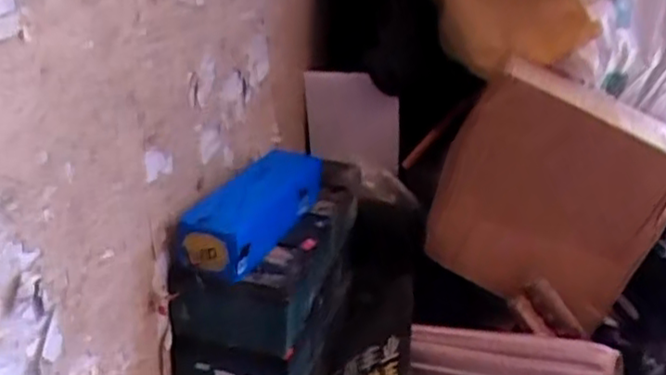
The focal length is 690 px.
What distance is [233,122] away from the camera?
1.048m

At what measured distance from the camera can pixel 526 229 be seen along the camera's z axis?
1.096 metres

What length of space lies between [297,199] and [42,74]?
1.538 feet

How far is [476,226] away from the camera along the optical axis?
112.3 centimetres

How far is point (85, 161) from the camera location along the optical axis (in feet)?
2.147

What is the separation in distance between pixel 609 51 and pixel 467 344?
0.561 meters

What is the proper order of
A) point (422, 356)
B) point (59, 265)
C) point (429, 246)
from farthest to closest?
point (429, 246)
point (422, 356)
point (59, 265)

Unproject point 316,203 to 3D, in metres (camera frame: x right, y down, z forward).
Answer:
(-0.024, 0.024, 1.035)

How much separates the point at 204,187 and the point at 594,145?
592 mm

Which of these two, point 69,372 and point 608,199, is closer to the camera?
point 69,372

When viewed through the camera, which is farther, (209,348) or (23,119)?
(209,348)

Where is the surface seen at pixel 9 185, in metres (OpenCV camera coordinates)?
(-0.251, -0.002, 0.543)

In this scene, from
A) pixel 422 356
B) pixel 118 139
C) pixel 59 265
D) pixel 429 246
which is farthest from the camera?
pixel 429 246

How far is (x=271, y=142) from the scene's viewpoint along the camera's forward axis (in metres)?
1.235

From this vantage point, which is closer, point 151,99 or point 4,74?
point 4,74

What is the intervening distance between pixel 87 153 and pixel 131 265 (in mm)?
152

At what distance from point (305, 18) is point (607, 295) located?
2.471 ft

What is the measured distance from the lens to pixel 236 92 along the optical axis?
3.473 ft

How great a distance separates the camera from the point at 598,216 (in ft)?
3.500

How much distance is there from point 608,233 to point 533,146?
0.579 feet

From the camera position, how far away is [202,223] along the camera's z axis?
83.3 centimetres

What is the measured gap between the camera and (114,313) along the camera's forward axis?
74.3 centimetres

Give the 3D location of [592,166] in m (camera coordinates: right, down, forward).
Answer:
(0.401, -0.032, 1.065)
